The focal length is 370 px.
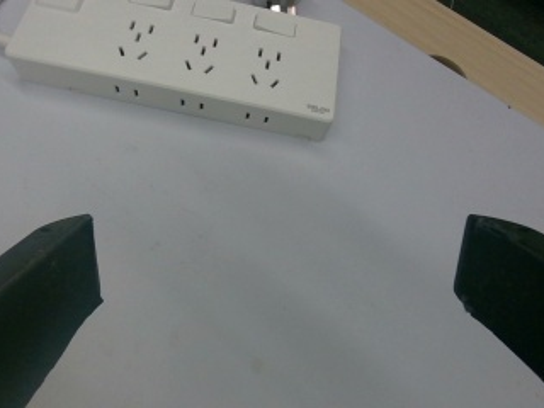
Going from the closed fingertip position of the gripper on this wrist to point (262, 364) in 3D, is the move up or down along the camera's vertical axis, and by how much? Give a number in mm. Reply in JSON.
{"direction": "down", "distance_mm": 82}

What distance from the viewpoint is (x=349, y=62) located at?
0.294 meters

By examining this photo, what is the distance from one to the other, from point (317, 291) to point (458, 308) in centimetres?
8.9

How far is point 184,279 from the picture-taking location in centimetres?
21.0

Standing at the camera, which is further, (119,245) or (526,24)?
(526,24)

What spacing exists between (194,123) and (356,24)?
0.166 metres

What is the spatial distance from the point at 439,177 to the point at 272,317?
15.4 cm

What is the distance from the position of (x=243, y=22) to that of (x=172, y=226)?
0.152m

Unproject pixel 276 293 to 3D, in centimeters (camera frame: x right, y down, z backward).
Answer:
(0.2, 5.2, -21.8)

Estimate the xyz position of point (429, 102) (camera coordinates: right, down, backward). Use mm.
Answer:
(119, -77, -293)

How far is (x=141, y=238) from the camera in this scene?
0.214 metres

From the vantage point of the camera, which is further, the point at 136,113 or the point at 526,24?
the point at 526,24

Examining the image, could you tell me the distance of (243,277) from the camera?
21.7cm

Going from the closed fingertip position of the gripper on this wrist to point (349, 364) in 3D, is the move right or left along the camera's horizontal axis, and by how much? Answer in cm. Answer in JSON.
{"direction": "right", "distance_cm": 4.4}

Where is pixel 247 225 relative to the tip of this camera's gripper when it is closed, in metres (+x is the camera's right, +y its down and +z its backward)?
(-0.015, 0.007, -0.117)

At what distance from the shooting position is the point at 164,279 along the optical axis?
0.208 meters

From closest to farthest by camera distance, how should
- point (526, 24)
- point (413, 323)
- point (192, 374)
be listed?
point (192, 374) → point (413, 323) → point (526, 24)

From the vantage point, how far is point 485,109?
11.79 inches

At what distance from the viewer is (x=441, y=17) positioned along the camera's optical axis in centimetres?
36.4

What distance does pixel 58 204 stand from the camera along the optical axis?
0.212m

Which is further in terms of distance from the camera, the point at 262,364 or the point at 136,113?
the point at 136,113

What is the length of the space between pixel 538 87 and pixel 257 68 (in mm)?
269

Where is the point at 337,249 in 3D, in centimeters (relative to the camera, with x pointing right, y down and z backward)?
(4.0, 2.8, -23.5)

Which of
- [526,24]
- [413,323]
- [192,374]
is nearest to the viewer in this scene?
[192,374]

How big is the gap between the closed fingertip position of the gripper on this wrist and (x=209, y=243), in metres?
0.115

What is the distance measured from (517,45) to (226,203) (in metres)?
1.425

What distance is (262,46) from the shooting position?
9.97 inches
